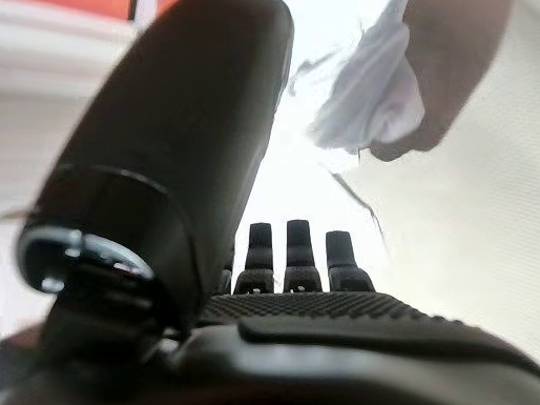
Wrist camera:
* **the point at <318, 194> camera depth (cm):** 34.2
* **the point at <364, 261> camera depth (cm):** 30.7
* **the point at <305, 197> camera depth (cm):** 35.3
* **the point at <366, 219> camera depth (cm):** 30.9
